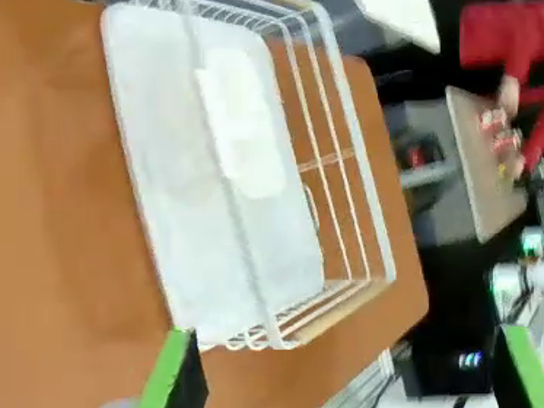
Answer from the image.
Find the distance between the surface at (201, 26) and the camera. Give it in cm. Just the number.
70.6
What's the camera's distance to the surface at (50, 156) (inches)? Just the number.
19.8
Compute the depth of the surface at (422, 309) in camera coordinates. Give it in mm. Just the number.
1129
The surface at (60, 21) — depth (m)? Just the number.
0.537
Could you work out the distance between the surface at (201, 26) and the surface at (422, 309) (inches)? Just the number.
30.4
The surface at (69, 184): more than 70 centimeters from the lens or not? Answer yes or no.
No.
